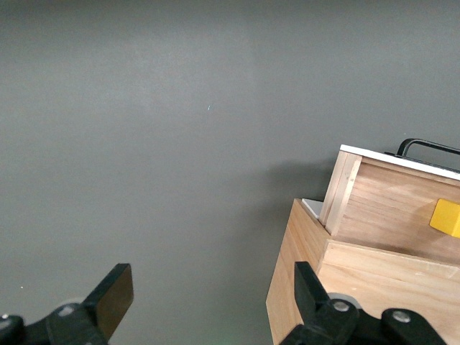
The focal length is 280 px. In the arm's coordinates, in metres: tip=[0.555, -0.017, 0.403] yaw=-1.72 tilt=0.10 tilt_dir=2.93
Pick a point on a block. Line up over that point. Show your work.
Block: pixel (447, 218)
Going straight down, the gripper lands at: (228, 168)
Gap right in the image ≈ 0.343 m
Gap up in the image ≈ -0.059 m
Image right, in the arm's axes = (cos(yaw), sin(yaw)) = (cos(-1.72), sin(-1.72)) = (-0.149, -0.989)
Image up, in the arm's axes = (-sin(yaw), cos(yaw)) = (0.989, -0.149)
Move = gap right × image right + gap up × image up = 0.343 × (-0.149, -0.989) + (-0.059) × (0.989, -0.149) = (-0.109, -0.330) m
New position = tip + move = (0.555, -0.017) + (-0.109, -0.330) = (0.446, -0.347) m
Length of the move = √((-0.109)² + (-0.330)²) = 0.348 m
Already lined up (within 0.02 m)? 0.348 ≥ 0.02, so no
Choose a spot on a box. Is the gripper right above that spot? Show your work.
Box: pixel (287, 277)
Going straight down, the gripper lands at: (228, 168)
Gap right in the image ≈ 0.110 m
Gap up in the image ≈ -0.194 m
Image right, in the arm's axes = (cos(yaw), sin(yaw)) = (cos(-1.72), sin(-1.72)) = (-0.149, -0.989)
Image up, in the arm's axes = (-sin(yaw), cos(yaw)) = (0.989, -0.149)
Move = gap right × image right + gap up × image up = 0.110 × (-0.149, -0.989) + (-0.194) × (0.989, -0.149) = (-0.208, -0.080) m
New position = tip + move = (0.555, -0.017) + (-0.208, -0.080) = (0.347, -0.097) m
Length of the move = √((-0.208)² + (-0.080)²) = 0.223 m
Lined up (within 0.02 m)? 0.223 ≥ 0.02, so no
